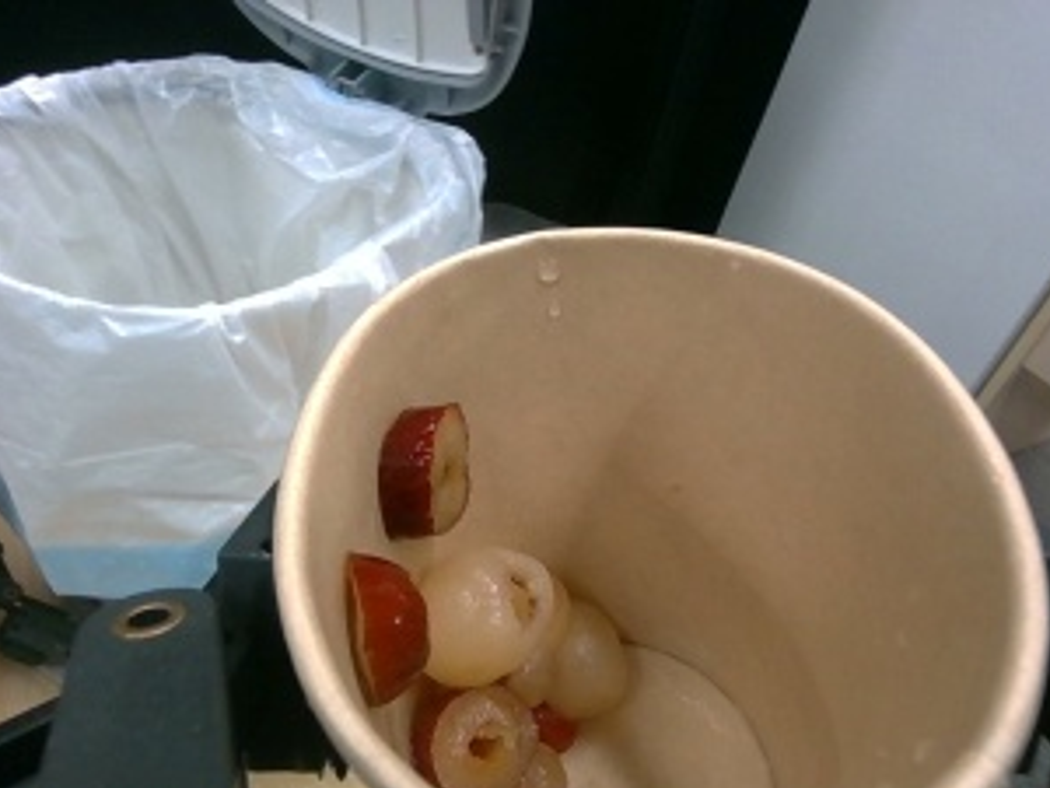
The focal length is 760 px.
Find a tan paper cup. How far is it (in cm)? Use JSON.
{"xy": [743, 464], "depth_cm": 12.1}
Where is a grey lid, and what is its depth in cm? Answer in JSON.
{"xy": [411, 54], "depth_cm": 35.3}
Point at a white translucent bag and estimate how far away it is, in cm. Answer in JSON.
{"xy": [131, 229], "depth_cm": 39.0}
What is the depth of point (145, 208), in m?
0.39
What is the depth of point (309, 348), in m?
0.27
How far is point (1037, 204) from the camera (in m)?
1.25
